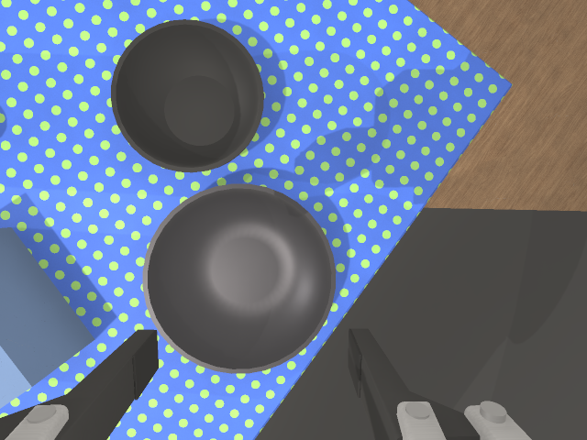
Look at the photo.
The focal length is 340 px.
camera to the bowl at x=238, y=279 distance pls
(Unit: cm) No need to be exact.
25 centimeters
What's the depth to pixel x=214, y=32, in cm? No need to be exact.
21 centimeters
what depth is pixel x=575, y=365 at
(Unit: cm) No need to be exact.
28 centimeters
Checking: how far is pixel x=470, y=254 from my camera right now, in cm? No need to be exact.
50 centimeters
Measure pixel x=575, y=365 to the bowl at x=238, y=279, straight line. (Unit: cm) No need to be exact.
28 centimeters
How distant is pixel x=470, y=254 from pixel x=214, y=32, in cm? No need to be exact.
45 centimeters
